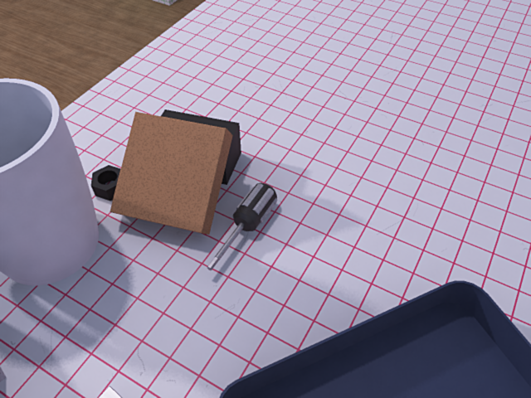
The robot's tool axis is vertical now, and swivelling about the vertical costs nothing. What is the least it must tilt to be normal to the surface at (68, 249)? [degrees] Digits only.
83
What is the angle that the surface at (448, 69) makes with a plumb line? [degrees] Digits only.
90
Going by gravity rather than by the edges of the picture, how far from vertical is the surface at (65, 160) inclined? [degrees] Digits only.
1
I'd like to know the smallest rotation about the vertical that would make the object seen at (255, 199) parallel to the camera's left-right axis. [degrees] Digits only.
60
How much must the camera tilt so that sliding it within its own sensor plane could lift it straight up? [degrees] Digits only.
50
